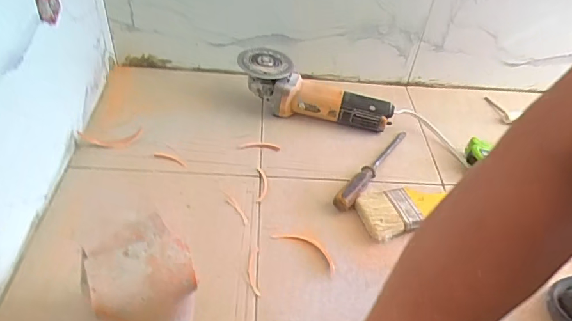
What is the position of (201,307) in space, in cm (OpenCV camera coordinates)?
(-10.0, 17.4, 50.8)

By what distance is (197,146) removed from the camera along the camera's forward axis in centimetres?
68.3

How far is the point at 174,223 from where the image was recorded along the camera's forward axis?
23.23 inches

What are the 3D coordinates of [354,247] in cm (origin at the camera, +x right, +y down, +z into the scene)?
(9.5, 12.1, 60.2)

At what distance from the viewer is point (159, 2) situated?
741 millimetres

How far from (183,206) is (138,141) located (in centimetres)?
15.4

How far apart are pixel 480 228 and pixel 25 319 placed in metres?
0.47

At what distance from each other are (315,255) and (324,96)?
28.4 centimetres

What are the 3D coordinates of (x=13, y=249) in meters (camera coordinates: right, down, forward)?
(-0.325, 0.106, 0.515)

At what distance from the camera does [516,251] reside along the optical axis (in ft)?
0.88

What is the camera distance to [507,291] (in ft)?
0.91

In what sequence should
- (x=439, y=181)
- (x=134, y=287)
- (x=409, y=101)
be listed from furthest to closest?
(x=409, y=101)
(x=439, y=181)
(x=134, y=287)

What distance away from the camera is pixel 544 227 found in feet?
0.85

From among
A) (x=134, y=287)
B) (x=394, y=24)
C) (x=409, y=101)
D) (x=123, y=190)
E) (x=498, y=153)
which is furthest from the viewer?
(x=409, y=101)

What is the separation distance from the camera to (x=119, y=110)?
73.7 centimetres

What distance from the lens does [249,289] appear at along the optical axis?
1.753ft

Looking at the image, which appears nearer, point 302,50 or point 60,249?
point 60,249

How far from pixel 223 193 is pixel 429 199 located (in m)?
0.31

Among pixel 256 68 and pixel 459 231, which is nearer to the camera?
pixel 459 231

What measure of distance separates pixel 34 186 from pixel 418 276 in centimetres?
50.2

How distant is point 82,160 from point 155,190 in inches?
5.09

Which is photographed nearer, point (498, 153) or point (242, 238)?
point (498, 153)

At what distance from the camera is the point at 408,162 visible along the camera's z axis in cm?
73.1
